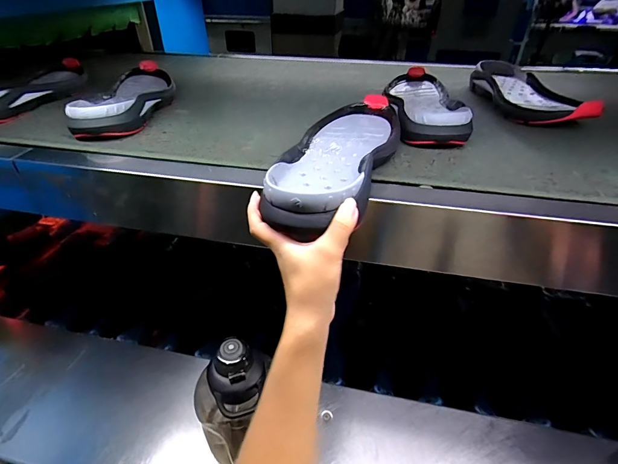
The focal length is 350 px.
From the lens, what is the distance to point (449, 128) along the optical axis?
47.7 centimetres

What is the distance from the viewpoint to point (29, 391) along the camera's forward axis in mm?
642

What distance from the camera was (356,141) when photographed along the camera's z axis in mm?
477

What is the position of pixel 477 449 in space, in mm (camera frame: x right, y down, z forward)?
(274, 353, 571)

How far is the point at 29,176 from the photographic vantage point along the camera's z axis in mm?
487

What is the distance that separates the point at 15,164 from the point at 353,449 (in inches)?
26.00

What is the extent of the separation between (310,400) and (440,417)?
441 millimetres

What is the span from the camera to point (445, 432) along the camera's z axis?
0.588 metres

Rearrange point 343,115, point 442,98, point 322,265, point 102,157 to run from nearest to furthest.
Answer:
point 322,265 → point 102,157 → point 343,115 → point 442,98

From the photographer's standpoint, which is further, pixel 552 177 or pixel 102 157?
pixel 102 157

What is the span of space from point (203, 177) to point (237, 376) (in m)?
0.251

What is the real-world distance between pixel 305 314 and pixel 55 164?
410 millimetres

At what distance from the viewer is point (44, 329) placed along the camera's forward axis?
783 mm

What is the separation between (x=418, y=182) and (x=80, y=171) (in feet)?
1.440

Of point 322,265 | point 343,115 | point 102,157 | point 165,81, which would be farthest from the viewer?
point 165,81

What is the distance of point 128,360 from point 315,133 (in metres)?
0.577

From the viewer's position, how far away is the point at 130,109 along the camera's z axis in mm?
538

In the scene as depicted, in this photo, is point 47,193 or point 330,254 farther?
point 47,193

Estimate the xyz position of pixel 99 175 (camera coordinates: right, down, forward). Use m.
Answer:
(-0.276, -0.074, 0.462)

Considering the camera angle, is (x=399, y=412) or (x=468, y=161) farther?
(x=399, y=412)

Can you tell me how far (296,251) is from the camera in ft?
0.997

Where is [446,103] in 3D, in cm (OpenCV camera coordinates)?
(22.9, -21.3, 58.3)

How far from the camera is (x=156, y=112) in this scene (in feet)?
2.063
